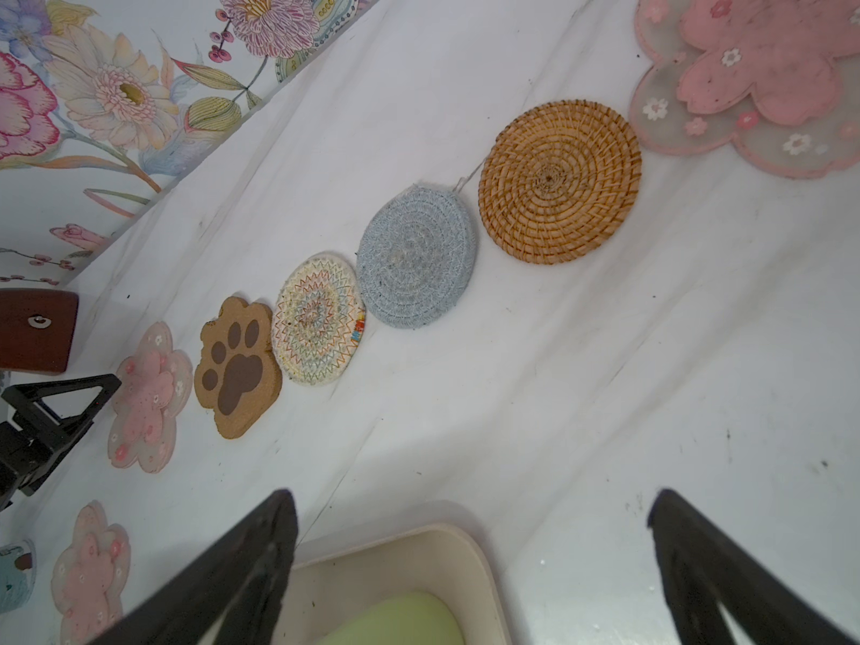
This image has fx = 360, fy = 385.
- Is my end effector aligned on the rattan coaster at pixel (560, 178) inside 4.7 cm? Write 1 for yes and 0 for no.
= 0
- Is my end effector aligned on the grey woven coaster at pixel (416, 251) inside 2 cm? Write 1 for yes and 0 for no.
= 0
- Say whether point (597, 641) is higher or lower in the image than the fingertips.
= lower
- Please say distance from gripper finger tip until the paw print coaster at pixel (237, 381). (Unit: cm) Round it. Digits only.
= 33
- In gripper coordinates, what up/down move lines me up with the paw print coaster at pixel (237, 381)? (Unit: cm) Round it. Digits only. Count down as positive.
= 13
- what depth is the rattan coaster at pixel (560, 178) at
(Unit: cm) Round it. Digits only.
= 24
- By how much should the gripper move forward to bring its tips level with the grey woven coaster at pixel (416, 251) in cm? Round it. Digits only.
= 20
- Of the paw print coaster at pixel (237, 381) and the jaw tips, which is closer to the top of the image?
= the paw print coaster at pixel (237, 381)
